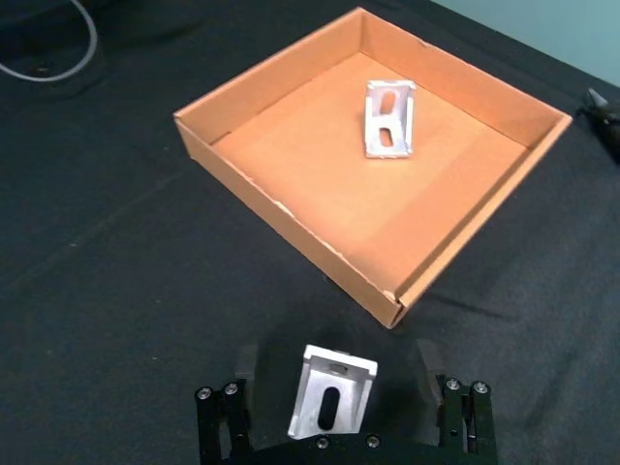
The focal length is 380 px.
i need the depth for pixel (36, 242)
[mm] Around 258 millimeters.
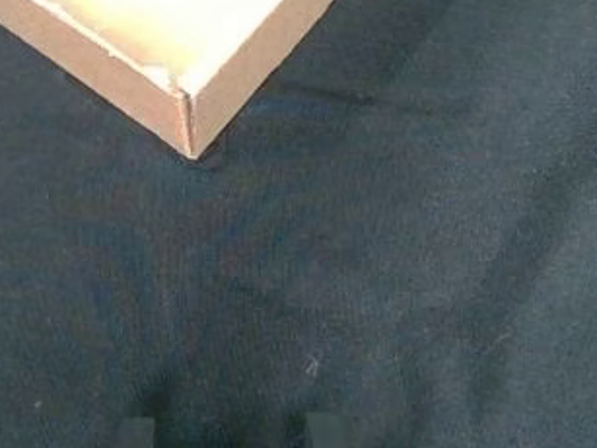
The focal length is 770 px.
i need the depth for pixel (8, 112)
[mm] Around 224 millimeters.
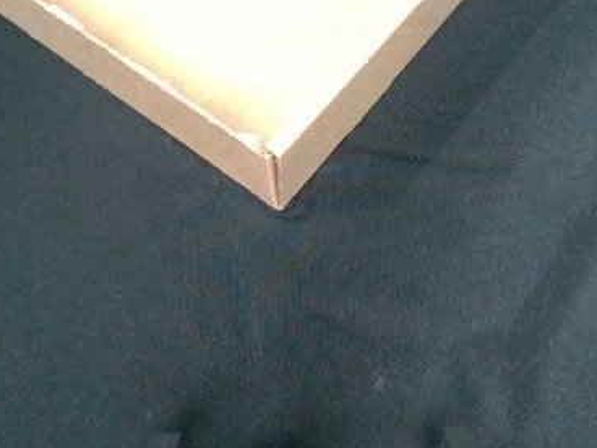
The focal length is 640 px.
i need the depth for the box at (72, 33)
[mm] Around 217 millimeters.
